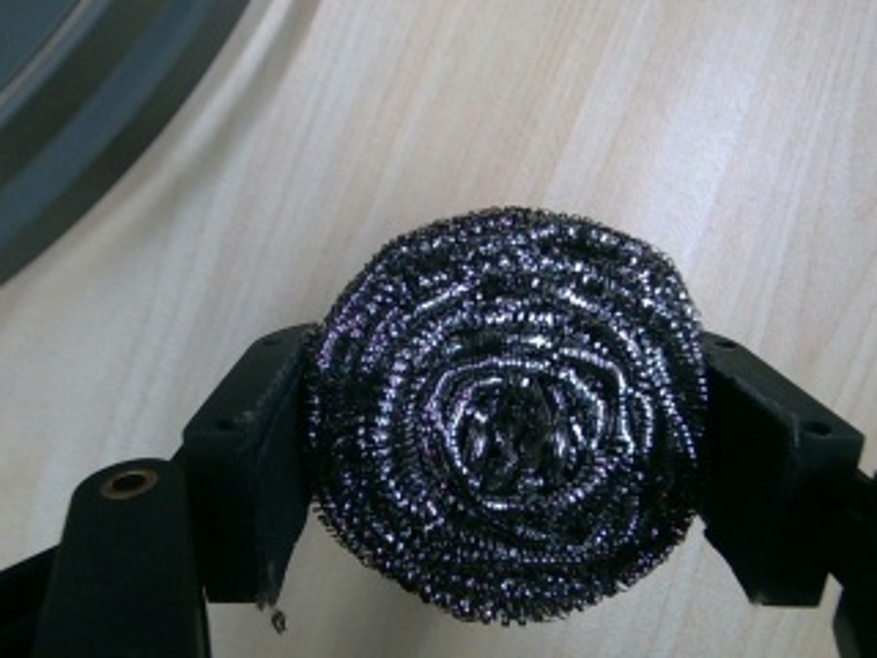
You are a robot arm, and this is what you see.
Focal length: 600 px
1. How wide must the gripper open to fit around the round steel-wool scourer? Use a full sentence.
Width-wise, the round steel-wool scourer comes in at 0.054 m.
